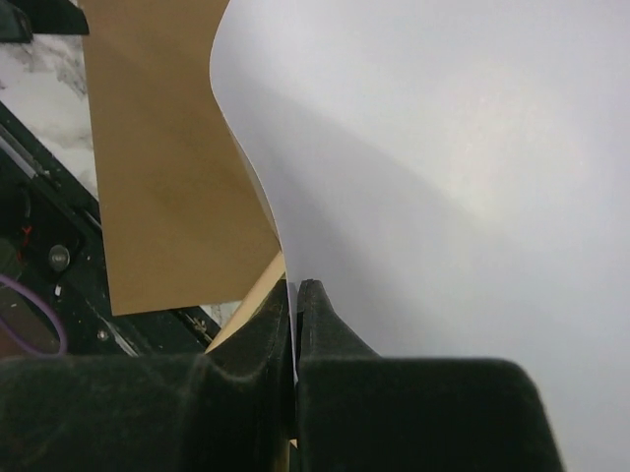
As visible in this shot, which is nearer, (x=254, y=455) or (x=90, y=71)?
(x=254, y=455)

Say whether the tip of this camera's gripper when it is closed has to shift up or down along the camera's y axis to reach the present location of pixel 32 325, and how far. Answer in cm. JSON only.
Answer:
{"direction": "down", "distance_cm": 8.2}

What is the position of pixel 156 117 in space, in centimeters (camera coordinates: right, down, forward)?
(-16.7, -12.5, 39.6)

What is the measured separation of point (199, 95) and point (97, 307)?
25.1 cm

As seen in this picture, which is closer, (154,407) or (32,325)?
(154,407)

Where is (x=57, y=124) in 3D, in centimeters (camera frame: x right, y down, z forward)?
(-29.8, -13.1, 43.8)

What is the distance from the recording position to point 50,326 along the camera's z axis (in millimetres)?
436

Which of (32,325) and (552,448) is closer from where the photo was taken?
(552,448)

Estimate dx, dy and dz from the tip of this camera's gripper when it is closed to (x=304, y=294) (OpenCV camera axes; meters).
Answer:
(0.002, -0.002, -0.027)

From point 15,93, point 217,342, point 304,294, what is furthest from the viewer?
point 15,93

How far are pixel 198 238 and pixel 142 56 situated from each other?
0.669 feet

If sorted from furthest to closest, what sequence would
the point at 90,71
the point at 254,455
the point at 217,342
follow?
the point at 90,71
the point at 217,342
the point at 254,455

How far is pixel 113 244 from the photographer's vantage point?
407 millimetres

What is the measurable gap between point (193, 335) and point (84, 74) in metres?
0.32

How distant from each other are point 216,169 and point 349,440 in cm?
37.0

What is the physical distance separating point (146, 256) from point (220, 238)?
0.286ft

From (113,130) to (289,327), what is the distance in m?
0.40

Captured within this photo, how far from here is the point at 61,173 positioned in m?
0.44

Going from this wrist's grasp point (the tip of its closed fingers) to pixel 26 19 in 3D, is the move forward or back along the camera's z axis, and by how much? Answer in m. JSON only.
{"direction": "forward", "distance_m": 0.020}

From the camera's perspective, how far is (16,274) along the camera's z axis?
0.44m

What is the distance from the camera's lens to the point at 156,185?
0.40 metres

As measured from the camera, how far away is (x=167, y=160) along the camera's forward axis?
0.39 m

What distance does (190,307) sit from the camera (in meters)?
0.39

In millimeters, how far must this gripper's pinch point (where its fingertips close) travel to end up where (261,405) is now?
98

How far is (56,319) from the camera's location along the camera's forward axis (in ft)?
1.40

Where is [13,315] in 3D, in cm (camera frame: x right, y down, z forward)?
(-36.0, 9.1, 45.2)

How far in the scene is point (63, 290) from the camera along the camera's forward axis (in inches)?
16.95
